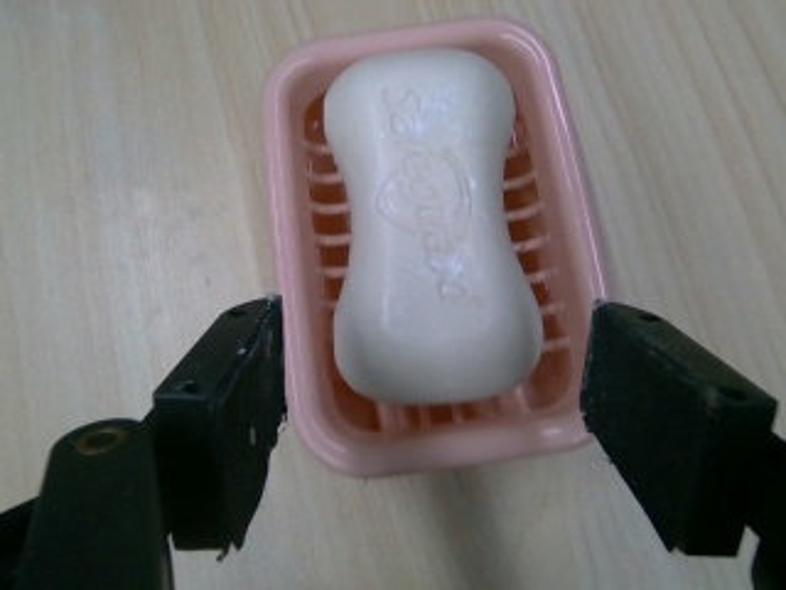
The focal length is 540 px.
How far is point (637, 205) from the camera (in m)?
0.17
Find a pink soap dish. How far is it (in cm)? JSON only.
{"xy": [428, 446], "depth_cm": 12.9}
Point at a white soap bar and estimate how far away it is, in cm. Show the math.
Location: (431, 232)
Edge pixels: (425, 49), (441, 403)
Size in pixels = sqrt((441 - 425)**2 + (403 - 49)**2) = 354 px
Actual size ~ 8.8 cm
Depth = focal length * actual size / size in pixels = 540 * 8.8 / 354 = 13.4 cm
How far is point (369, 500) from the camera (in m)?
0.16
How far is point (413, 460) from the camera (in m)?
0.13
